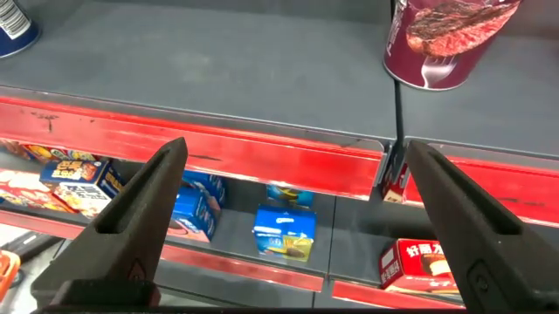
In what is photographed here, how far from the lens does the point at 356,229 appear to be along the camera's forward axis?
22.91 inches

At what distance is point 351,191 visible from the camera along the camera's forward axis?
218mm

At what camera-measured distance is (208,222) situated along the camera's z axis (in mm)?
557

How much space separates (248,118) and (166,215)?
4.90 inches

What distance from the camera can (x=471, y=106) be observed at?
0.207m

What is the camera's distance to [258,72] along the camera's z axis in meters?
0.239

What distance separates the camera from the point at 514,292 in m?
0.066

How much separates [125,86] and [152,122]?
0.047m

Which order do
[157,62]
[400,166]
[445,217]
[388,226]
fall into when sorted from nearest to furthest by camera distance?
1. [445,217]
2. [400,166]
3. [157,62]
4. [388,226]

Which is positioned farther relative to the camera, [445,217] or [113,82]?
[113,82]

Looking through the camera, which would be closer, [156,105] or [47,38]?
[156,105]

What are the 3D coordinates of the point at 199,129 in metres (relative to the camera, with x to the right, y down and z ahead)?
(-0.059, -0.021, 0.215)

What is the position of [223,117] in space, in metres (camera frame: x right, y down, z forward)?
(-0.041, -0.030, 0.213)

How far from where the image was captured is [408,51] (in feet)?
0.671

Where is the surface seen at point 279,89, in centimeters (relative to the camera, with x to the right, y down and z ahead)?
(0.2, -5.4, 22.8)

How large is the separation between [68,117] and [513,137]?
1.090 ft

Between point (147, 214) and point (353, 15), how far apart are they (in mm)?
278

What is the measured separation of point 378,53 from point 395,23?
41 mm

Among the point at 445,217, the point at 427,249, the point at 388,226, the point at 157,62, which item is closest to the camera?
the point at 445,217

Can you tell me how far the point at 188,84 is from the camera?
0.236m

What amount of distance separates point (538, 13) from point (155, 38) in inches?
14.30

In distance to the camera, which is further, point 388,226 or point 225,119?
point 388,226

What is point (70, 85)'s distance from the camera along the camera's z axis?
24.1 centimetres
